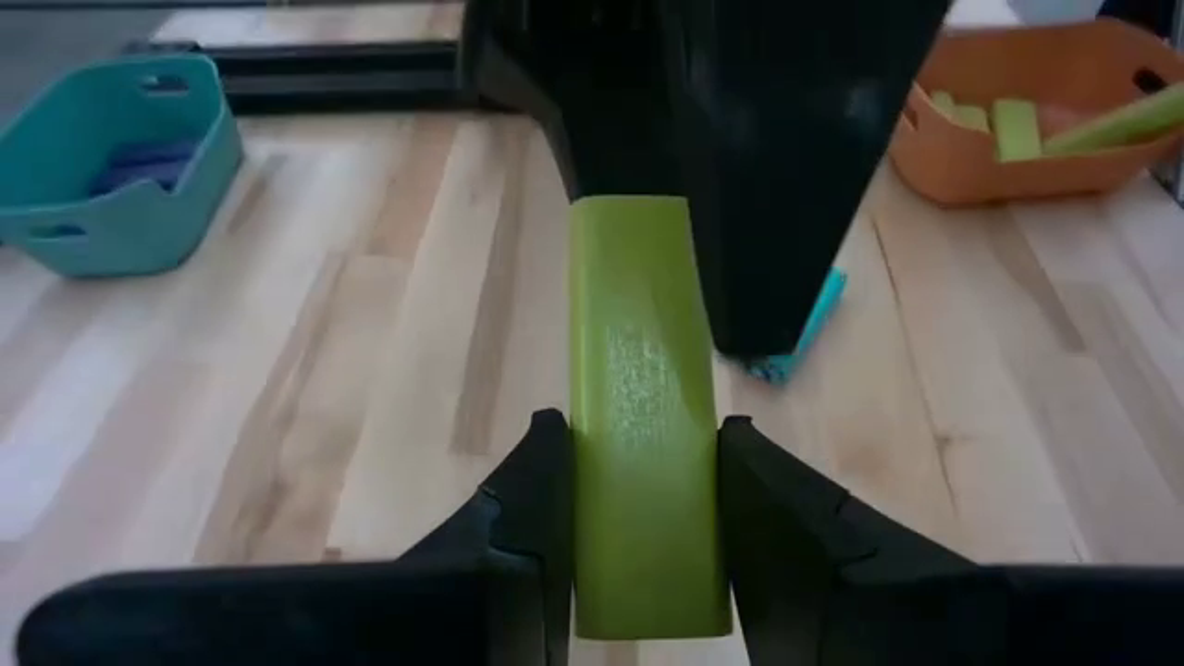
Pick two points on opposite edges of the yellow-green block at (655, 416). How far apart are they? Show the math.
Actual size ≈ 2.3 cm
Opposite edges: (571, 418), (714, 415)
Size in pixels = √((714 - 571)² + (418 - 415)²) = 143 px
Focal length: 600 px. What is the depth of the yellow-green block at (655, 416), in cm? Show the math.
Depth = focal length × actual size / size in pixels = 600 × 2.3 / 143 = 9.7 cm
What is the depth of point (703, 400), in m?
0.10
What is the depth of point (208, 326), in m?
0.33
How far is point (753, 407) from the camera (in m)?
0.28
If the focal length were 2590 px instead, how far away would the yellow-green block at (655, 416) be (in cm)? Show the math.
Depth = focal length × actual size / size in pixels = 2590 × 2.3 / 143 = 41.7 cm
